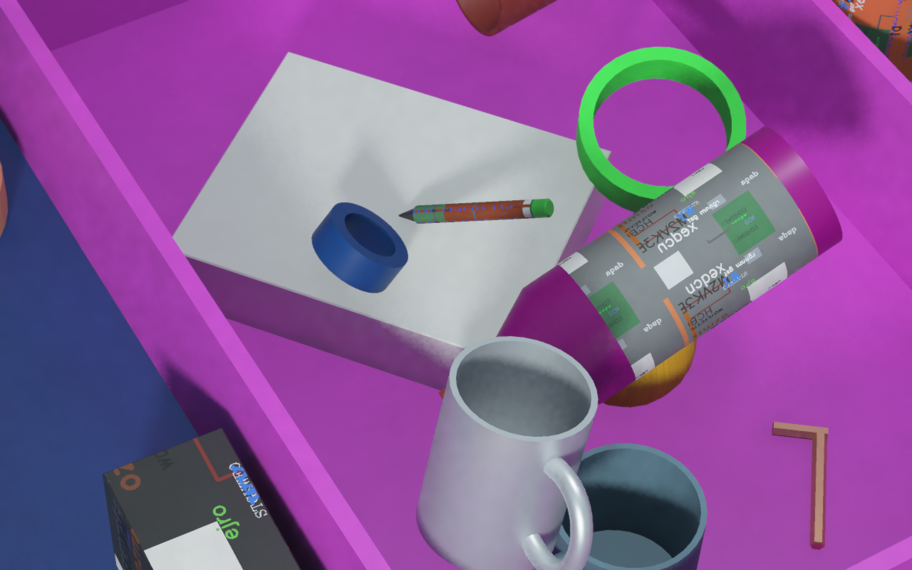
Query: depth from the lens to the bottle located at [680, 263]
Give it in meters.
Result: 1.134
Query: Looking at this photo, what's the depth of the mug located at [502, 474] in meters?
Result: 1.038
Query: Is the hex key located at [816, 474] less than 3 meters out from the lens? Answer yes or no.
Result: Yes.
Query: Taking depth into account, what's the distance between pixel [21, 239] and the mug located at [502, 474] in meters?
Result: 0.401
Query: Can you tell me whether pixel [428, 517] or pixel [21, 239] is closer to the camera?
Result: pixel [428, 517]
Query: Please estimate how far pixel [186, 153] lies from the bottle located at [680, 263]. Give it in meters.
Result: 0.354
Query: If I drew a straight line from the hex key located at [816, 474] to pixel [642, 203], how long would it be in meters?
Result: 0.176
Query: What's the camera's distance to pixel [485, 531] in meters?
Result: 1.062
